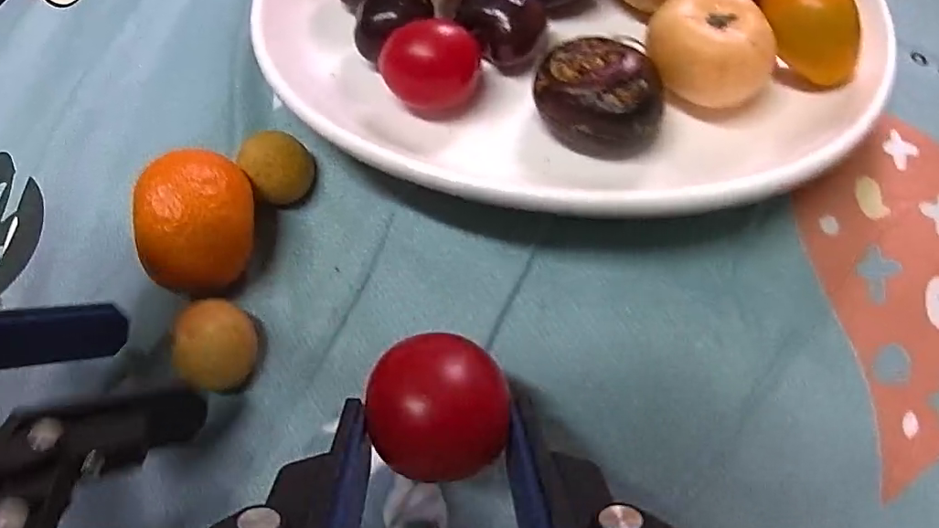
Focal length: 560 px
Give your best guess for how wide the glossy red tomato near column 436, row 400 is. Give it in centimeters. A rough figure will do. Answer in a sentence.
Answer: Side to side, the width of the glossy red tomato near column 436, row 400 is about 3 cm.
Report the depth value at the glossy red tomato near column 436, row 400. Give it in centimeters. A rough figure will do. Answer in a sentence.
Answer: Looking through the camera, the glossy red tomato near column 436, row 400 is about 11 cm away.
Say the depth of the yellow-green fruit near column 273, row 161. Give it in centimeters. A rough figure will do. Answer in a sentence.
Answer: In this image, the depth of the yellow-green fruit near column 273, row 161 is roughly 18 cm.
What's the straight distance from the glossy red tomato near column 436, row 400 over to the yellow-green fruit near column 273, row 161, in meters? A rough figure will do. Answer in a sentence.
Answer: The distance separating the glossy red tomato near column 436, row 400 and the yellow-green fruit near column 273, row 161 is roughly 0.11 m.
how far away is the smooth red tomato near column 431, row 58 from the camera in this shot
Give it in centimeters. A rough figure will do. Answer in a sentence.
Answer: The smooth red tomato near column 431, row 58 sits 16 cm from the camera.
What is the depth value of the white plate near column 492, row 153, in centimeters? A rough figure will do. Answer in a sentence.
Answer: The z-distance from the camera to the white plate near column 492, row 153 is 17 cm.
